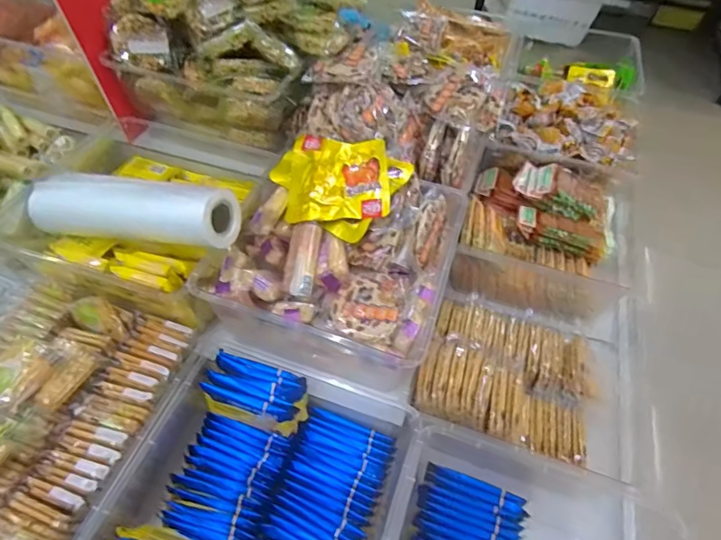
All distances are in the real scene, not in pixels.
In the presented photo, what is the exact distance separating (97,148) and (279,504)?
635 millimetres

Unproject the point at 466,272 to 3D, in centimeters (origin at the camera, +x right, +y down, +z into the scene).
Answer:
(18.5, 0.4, 79.7)

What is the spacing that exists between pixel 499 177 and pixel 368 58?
0.353 meters

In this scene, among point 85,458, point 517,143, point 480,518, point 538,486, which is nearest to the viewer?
point 85,458

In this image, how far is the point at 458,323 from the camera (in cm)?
73.3

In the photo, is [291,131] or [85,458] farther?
[291,131]

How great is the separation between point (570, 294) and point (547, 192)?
193mm

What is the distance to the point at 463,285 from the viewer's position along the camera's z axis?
2.639ft

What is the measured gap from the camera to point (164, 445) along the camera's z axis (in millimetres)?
647

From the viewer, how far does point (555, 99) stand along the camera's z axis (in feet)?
3.094

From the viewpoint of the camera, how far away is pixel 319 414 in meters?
0.622

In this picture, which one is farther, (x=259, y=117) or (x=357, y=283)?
(x=259, y=117)

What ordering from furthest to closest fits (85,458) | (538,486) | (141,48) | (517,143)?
(517,143), (141,48), (538,486), (85,458)

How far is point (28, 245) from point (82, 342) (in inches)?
8.37

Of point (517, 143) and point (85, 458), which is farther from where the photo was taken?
point (517, 143)

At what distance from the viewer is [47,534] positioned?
45.5cm

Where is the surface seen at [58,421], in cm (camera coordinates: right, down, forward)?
(-34.5, 17.3, 52.5)

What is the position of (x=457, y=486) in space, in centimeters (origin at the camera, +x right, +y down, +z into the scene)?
(12.3, 27.5, 58.1)

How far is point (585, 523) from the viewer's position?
1.968 feet

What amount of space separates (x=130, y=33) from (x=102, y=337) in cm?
44.0

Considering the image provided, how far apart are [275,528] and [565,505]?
379mm

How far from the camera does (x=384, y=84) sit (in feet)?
2.335

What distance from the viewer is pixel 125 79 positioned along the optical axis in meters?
0.706
